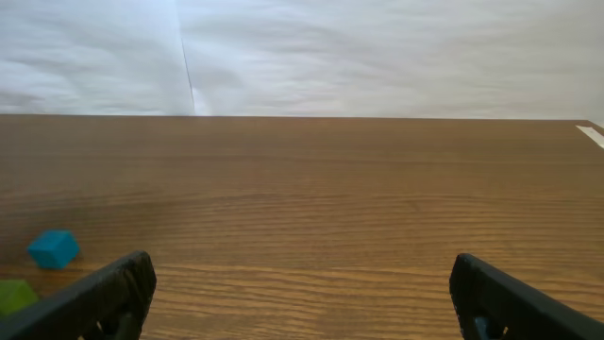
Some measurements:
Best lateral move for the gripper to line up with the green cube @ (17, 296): left.
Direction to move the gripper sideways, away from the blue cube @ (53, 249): right.
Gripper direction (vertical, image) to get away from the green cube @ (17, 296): up.
